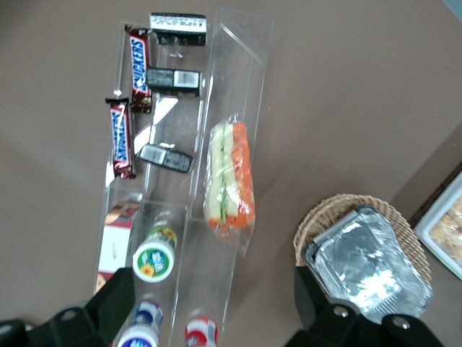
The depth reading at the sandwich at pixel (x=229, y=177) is 12.6 inches.
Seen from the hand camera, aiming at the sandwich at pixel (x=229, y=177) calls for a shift up.
